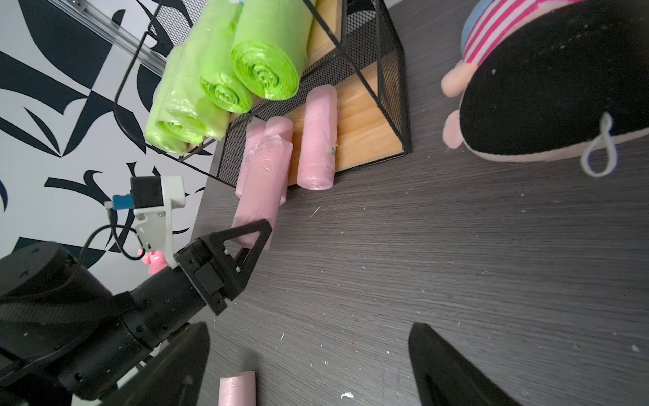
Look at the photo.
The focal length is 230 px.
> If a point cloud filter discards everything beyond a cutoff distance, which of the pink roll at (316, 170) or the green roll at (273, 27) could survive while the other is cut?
The green roll.
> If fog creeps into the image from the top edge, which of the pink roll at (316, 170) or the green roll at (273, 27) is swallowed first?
The green roll.
